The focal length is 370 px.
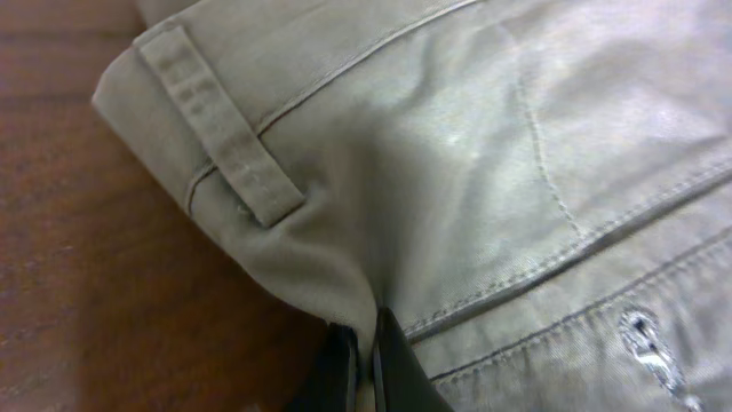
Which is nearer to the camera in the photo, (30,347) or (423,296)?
(30,347)

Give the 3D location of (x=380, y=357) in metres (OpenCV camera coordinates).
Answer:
(0.003, 0.029, 0.070)

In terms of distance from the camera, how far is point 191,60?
0.335 ft

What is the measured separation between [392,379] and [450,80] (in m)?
0.111

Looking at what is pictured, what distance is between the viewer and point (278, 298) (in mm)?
102

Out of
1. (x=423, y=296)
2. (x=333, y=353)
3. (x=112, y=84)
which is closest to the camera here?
(x=333, y=353)

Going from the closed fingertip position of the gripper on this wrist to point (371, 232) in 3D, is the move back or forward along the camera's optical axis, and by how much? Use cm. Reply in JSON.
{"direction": "forward", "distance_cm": 2.4}

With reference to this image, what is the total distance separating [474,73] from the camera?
0.145m

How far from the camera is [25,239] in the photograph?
8.1cm

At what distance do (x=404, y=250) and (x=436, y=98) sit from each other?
5.7 centimetres

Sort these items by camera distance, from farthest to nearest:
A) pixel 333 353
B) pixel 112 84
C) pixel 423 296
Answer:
pixel 423 296 > pixel 112 84 > pixel 333 353

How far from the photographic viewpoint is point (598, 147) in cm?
16.1

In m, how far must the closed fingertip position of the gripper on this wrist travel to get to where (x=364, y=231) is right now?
0.035

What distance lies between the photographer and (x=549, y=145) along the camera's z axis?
0.152 metres

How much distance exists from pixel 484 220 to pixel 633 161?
0.286ft

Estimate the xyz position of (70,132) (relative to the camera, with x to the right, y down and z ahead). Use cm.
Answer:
(-6.9, -1.7, 8.7)

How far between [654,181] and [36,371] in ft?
0.741

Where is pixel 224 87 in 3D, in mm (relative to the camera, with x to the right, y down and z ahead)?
(-40, -34, 108)

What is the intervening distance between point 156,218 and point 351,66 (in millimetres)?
77

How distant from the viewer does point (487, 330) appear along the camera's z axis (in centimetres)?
12.7

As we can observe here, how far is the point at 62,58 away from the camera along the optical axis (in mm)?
88

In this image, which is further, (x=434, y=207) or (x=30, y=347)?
(x=434, y=207)

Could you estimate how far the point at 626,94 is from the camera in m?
0.172

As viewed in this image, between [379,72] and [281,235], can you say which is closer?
[281,235]

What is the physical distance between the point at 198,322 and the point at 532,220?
0.120m

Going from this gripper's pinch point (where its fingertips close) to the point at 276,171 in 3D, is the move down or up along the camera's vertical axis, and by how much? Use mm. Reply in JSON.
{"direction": "up", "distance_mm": 44}

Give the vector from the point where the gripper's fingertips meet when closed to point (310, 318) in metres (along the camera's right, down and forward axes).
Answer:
(-0.014, -0.003, 0.010)
